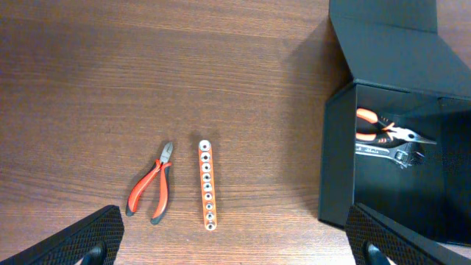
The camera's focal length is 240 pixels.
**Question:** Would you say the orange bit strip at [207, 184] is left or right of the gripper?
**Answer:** left

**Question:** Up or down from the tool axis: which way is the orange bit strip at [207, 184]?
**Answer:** down

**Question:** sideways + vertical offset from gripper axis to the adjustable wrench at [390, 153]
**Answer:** 0.235 meters right, 0.115 meters down

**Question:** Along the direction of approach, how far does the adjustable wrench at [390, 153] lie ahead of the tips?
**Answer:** 0.241 meters

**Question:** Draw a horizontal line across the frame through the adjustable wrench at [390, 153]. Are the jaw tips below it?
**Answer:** yes

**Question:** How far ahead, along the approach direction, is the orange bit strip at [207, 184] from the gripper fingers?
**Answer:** 0.188 meters

